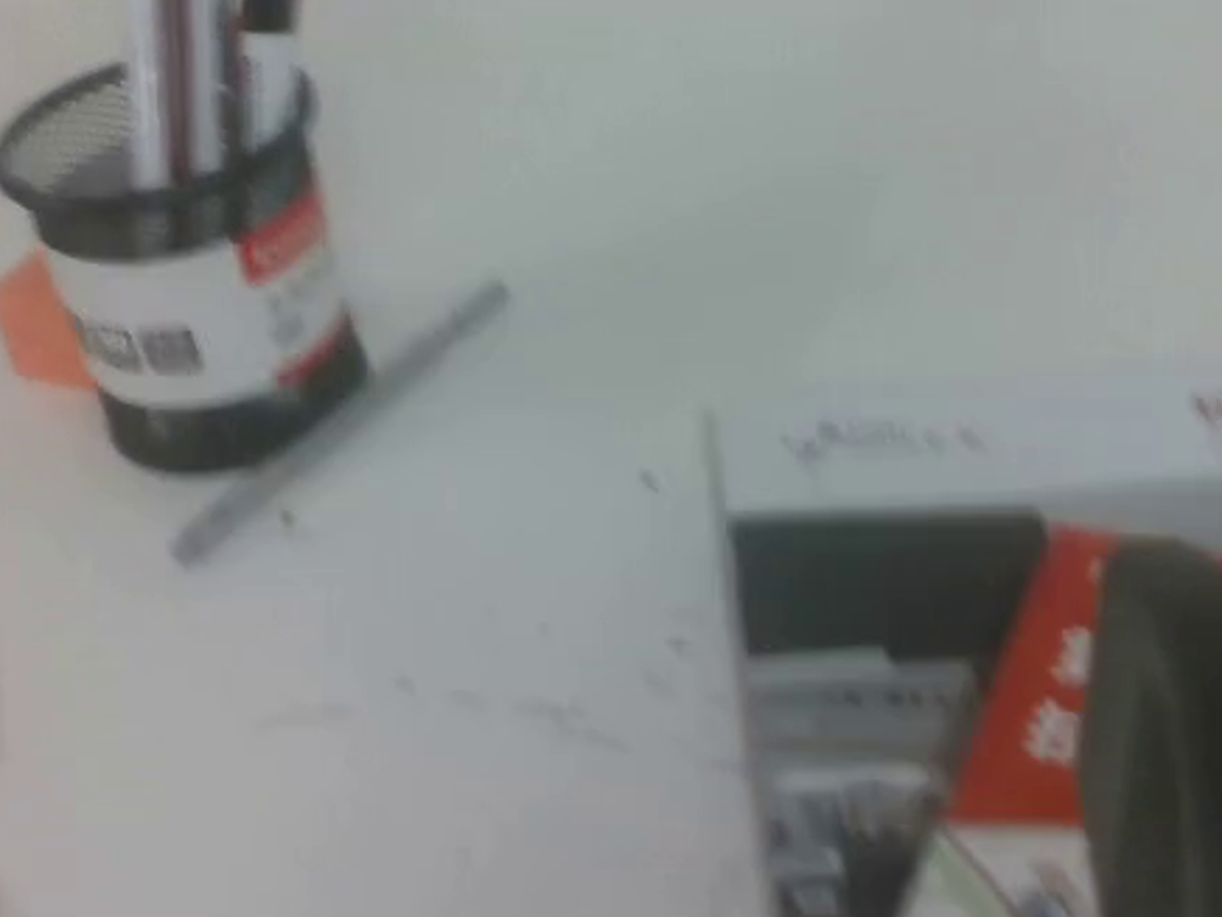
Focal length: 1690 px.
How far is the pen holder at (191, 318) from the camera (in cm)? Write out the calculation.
Physical size ≈ 7.9 cm
Edges: (58, 288), (327, 235)
Size in the image = √((327 - 58)² + (288 - 235)²) = 274 px
Distance from the camera = focal length × physical size / size in the image = 1690 × 7.9 / 274 = 48.7 cm
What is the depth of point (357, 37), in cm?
77.6
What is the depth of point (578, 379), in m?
0.527
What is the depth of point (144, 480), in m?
0.516
